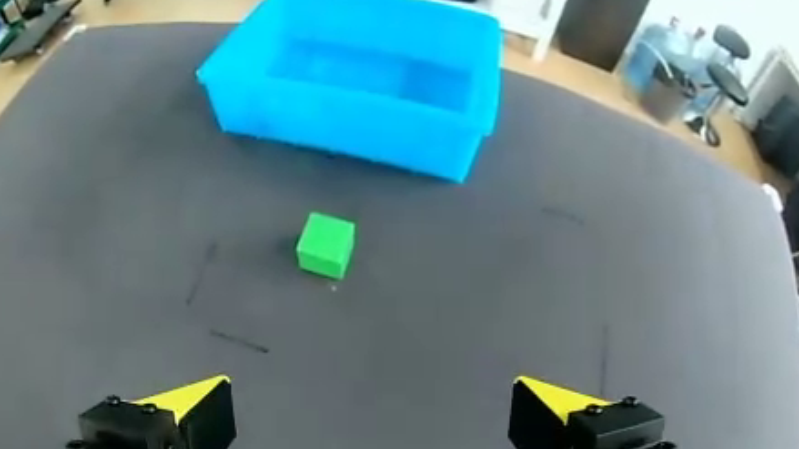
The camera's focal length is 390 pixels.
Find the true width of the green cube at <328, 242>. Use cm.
Around 3.5 centimeters across.

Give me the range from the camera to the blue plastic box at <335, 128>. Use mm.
Depth: 280 millimeters.

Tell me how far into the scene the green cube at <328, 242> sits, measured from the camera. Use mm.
243 millimeters, roughly.

